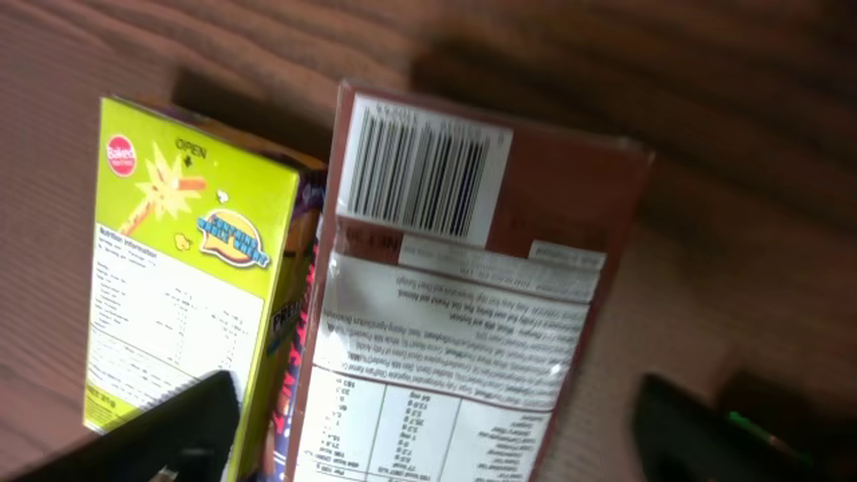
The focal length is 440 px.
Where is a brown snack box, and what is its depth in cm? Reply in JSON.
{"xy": [480, 205], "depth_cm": 10.1}
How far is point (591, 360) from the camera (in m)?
0.139
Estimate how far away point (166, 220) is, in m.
0.150
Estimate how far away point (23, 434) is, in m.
0.257
